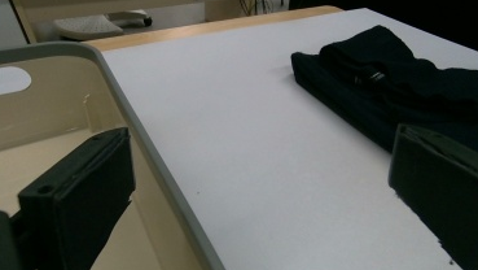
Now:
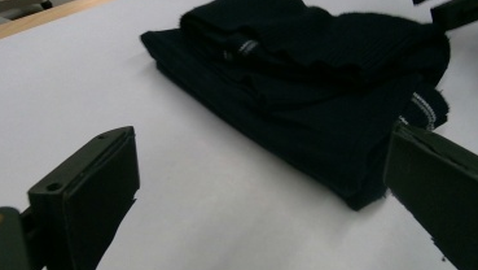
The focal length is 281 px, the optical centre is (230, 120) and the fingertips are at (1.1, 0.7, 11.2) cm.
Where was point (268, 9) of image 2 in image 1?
[389, 54]
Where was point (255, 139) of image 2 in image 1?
[380, 139]
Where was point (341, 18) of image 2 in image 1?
[448, 71]
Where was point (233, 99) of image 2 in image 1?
[367, 108]
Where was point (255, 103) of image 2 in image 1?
[386, 113]
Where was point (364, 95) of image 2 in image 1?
[473, 124]
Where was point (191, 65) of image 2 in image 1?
[331, 81]
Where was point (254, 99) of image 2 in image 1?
[385, 111]
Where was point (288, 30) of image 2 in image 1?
[407, 71]
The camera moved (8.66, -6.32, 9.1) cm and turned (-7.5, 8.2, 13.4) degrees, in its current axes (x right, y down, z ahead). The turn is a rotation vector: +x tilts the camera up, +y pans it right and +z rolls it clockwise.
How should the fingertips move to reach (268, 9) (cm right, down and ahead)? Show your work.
Same point in image 1: (389, 54)
Lens distortion: small
Without the rotation = (389, 54) rotated by (7.5, -8.2, -13.4) degrees = (323, -11)
Shift in x = 323 - 268 = 55 px
Pixels from centre = 323 - 230 = 93 px
Depth = (focal length × move right - pixels from centre × move ahead) / shift = (281 × 8.66 - 93 × 9.1) / 55 = (2433.46 - 846.3) / 55 = 1587.16 / 55 = 28.9 cm
Right of the camera = (x - centre x) × depth / focal length = (268 - 230) × 28.9 / 281 = 3.9 cm
Down from the camera = (y - centre y) × depth / focal length = (9 - 120) × 28.9 / 281 = -11.4 cm
From the fingertips = (right, down, depth) - fingertips = (3.9, -11.4, 28.9) - (1.1, 0.7, 11.2) = (2.8, -12.1, 17.7) cm
Between the fingers? no
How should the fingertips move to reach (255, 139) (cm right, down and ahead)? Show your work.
Same point in image 1: (380, 139)
Lens distortion: small
Without the rotation = (380, 139) rotated by (7.5, -8.2, -13.4) degrees = (329, 74)
Shift in x = 329 - 255 = 74 px
Pixels from centre = 329 - 230 = 99 px
Depth = (focal length × move right - pixels from centre × move ahead) / shift = (281 × 8.66 - 99 × 9.1) / 74 = (2433.46 - 900.9) / 74 = 1532.56 / 74 = 20.7 cm
Right of the camera = (x - centre x) × depth / focal length = (255 - 230) × 20.7 / 281 = 1.8 cm
Down from the camera = (y - centre y) × depth / focal length = (139 - 120) × 20.7 / 281 = 1.4 cm
From the fingertips = (right, down, depth) - fingertips = (1.8, 1.4, 20.7) - (1.1, 0.7, 11.2) = (0.7, 0.7, 9.5) cm
Between the fingers? no
